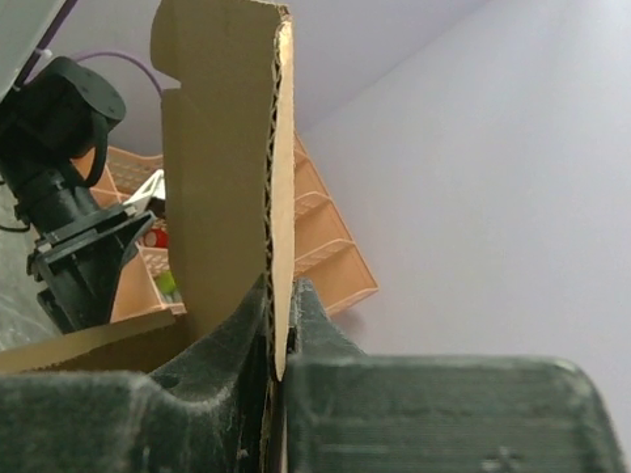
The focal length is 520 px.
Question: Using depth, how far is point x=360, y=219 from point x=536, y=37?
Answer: 16.1 in

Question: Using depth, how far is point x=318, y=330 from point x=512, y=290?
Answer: 26.4 in

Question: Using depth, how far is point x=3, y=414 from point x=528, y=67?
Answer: 35.7 in

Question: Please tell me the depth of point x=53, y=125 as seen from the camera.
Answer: 16.3 in

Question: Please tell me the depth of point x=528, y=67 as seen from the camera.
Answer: 32.1 in

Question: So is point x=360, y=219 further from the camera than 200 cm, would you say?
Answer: No

